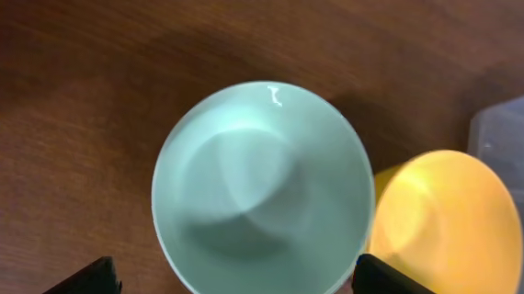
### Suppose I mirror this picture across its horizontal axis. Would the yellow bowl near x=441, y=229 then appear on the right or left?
right

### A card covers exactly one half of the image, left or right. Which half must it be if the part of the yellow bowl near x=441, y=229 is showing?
left

